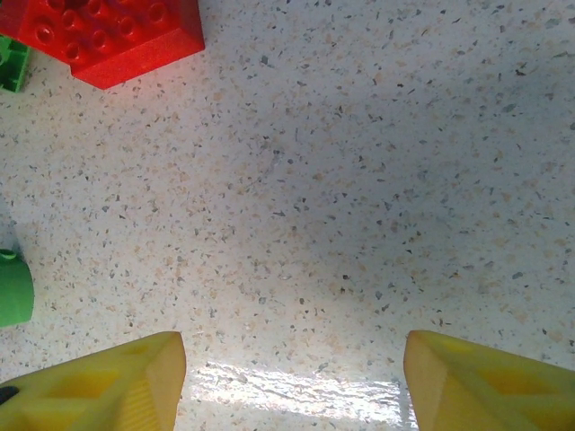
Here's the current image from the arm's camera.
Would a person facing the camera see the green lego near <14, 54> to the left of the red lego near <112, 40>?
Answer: no
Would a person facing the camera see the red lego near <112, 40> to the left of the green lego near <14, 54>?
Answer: yes
